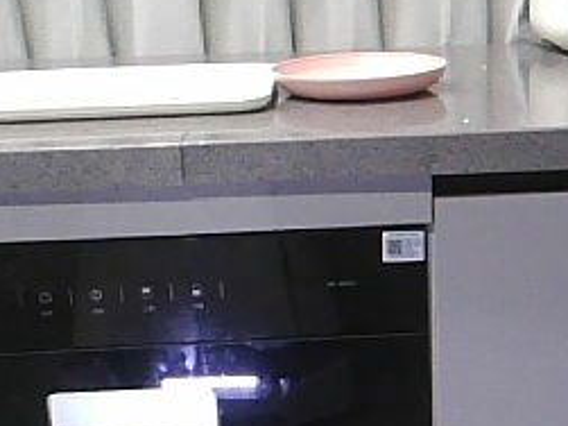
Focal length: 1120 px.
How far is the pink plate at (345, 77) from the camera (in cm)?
124.4
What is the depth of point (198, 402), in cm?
110.1
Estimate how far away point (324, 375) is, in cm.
109.6
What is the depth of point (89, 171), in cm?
99.9
